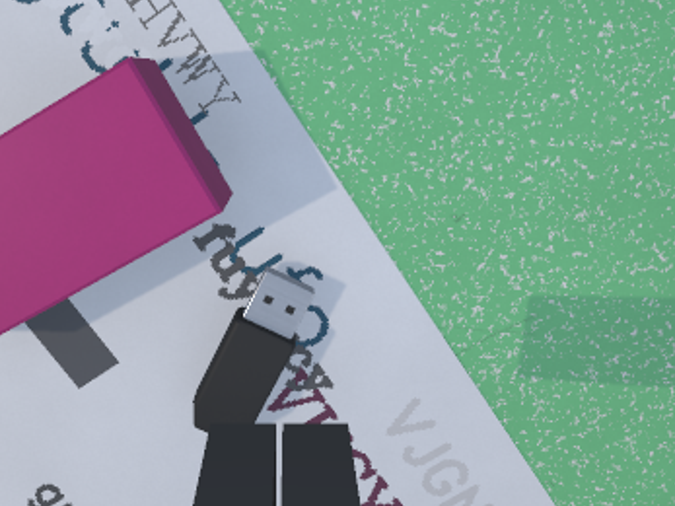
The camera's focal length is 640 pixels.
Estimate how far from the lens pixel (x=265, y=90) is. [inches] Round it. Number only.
5
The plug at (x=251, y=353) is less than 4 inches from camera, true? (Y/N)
N.
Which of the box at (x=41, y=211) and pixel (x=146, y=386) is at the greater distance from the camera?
pixel (x=146, y=386)
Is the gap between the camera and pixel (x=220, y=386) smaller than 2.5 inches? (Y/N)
N.
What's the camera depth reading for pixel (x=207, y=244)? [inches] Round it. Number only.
6
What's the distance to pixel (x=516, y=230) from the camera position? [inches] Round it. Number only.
6
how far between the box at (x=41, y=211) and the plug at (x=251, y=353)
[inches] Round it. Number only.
2
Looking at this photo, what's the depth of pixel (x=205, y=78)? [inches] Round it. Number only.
5
